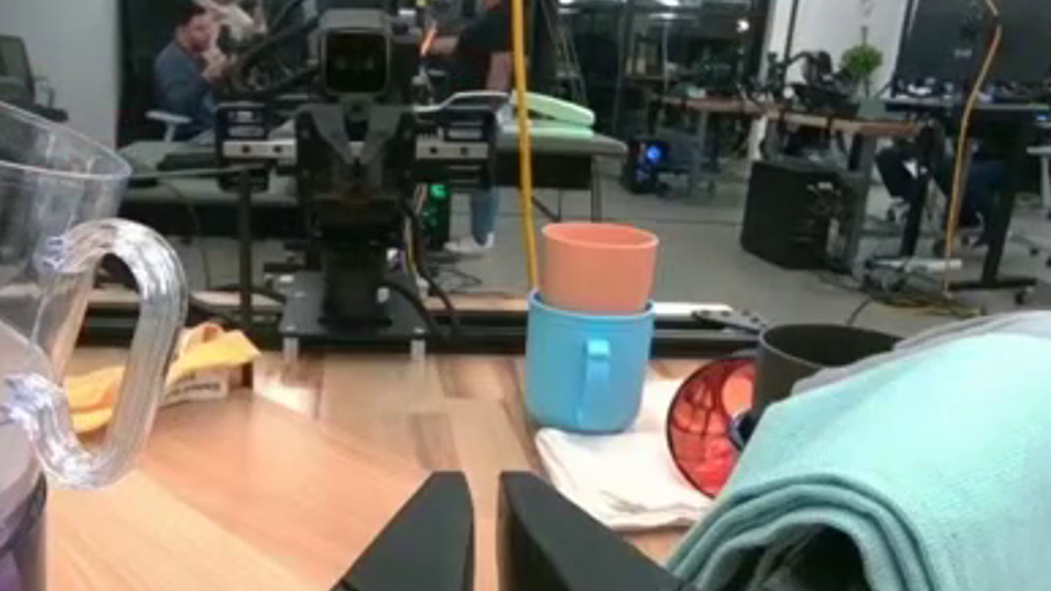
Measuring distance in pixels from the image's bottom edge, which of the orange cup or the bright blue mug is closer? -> the bright blue mug
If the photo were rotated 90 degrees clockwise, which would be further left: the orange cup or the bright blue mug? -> the bright blue mug
